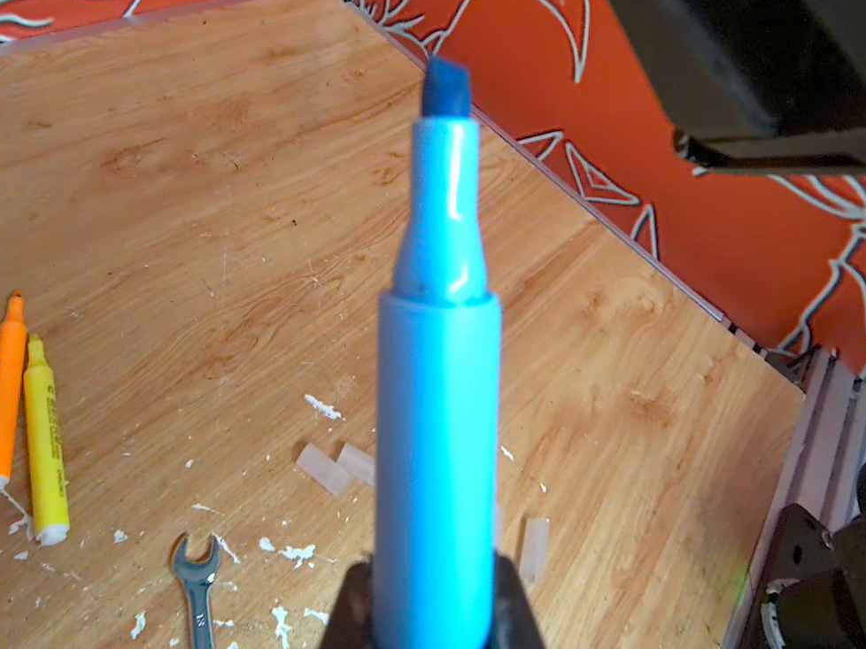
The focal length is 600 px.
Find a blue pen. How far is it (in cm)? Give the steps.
Position in the image: (442, 320)
Edges: (377, 430), (496, 433)
Span in pixels = sqrt((496 - 377)**2 + (433 - 430)**2) = 119 px
Physical span ~ 1.4 cm
Distance from the camera = focal length * physical span / span in pixels = 600 * 1.4 / 119 = 7.1 cm
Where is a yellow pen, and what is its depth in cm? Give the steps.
Position in the image: (41, 382)
Edges: (31, 336), (54, 543)
Span in pixels = sqrt((54 - 31)**2 + (543 - 336)**2) = 208 px
Physical span ~ 12.0 cm
Distance from the camera = focal length * physical span / span in pixels = 600 * 12.0 / 208 = 34.6 cm
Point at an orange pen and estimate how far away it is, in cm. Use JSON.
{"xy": [11, 334], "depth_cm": 36.8}
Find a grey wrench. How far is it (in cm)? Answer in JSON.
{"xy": [194, 574], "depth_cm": 32.8}
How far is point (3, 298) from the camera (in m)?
0.392
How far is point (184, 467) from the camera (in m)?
0.364
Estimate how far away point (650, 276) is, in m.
0.618
